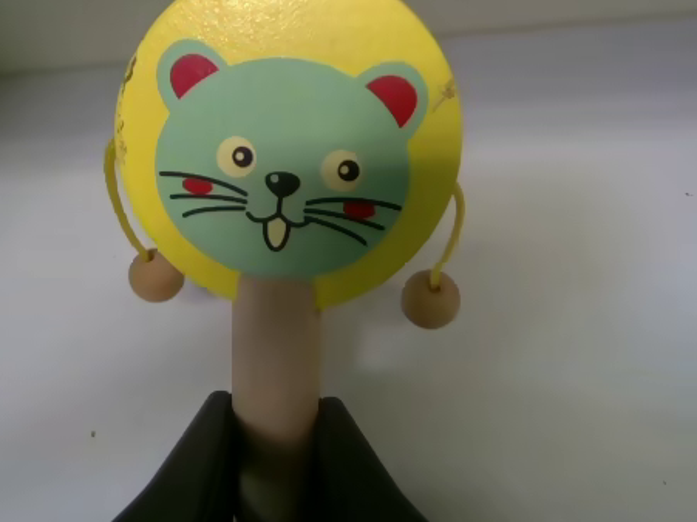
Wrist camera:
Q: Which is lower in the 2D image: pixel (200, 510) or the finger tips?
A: Pixel (200, 510).
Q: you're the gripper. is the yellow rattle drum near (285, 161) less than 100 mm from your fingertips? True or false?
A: True.
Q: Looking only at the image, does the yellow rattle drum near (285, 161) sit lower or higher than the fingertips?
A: Higher.
